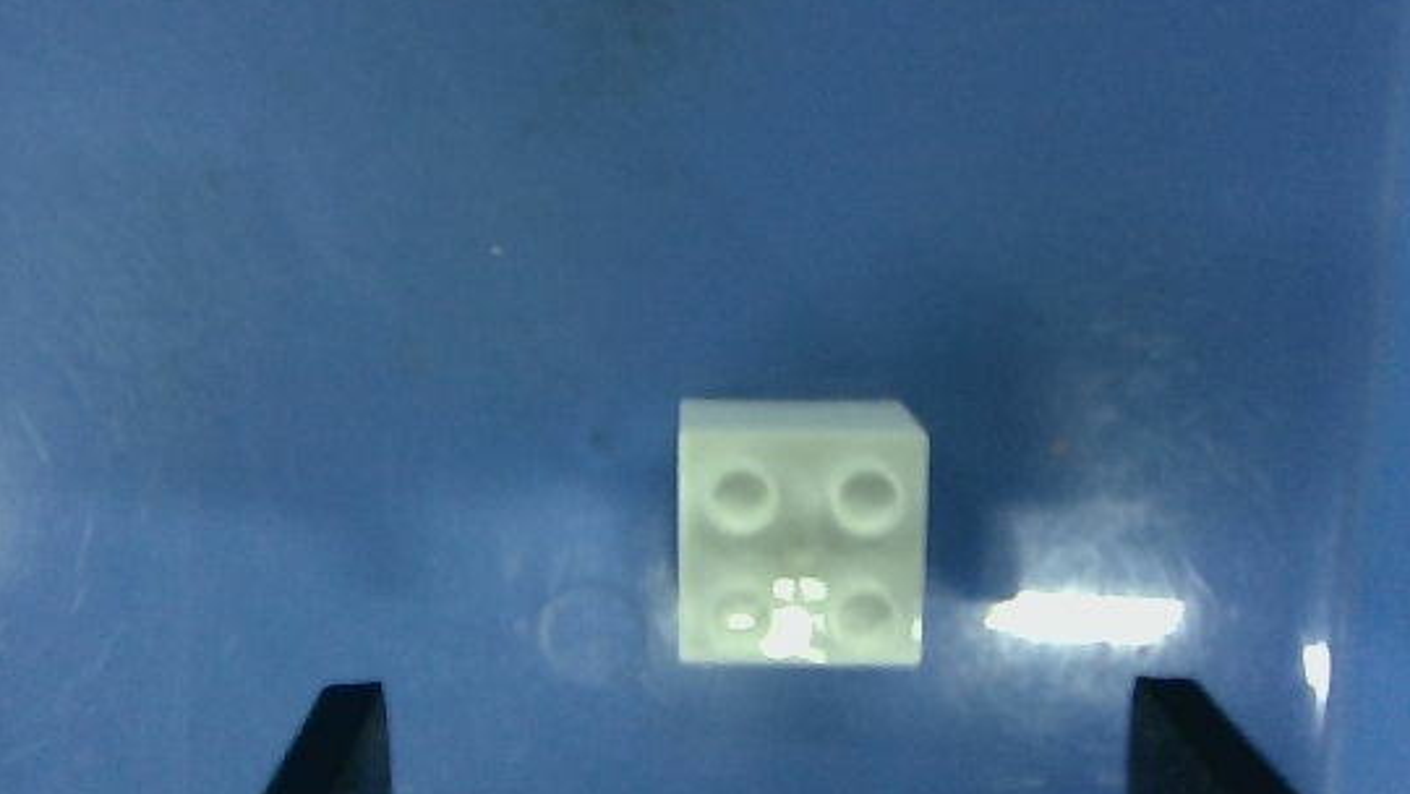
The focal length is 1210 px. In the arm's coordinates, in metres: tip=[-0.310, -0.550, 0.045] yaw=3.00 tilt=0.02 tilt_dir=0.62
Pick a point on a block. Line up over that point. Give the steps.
Block: at (805, 494)
Going straight down, the gripper lands at: (761, 677)
Offset right in the image ≈ 0.006 m
Offset up in the image ≈ 0.025 m
Image right, in the arm's axes = (cos(yaw), sin(yaw)) = (cos(3.00), sin(3.00)) = (-0.990, 0.141)
Image up, in the arm's axes = (-sin(yaw), cos(yaw)) = (-0.141, -0.990)
Move = offset right × image right + offset up × image up = 0.006 × (-0.990, 0.141) + 0.025 × (-0.141, -0.990) = (-0.009, -0.024) m
Goal = tip + move = (-0.310, -0.550) + (-0.009, -0.024) = (-0.319, -0.574) m
Length of the move = √((-0.009)² + (-0.024)²) = 0.026 m
Lined up already (within 0.02 m)? 0.026 ≥ 0.02, so no
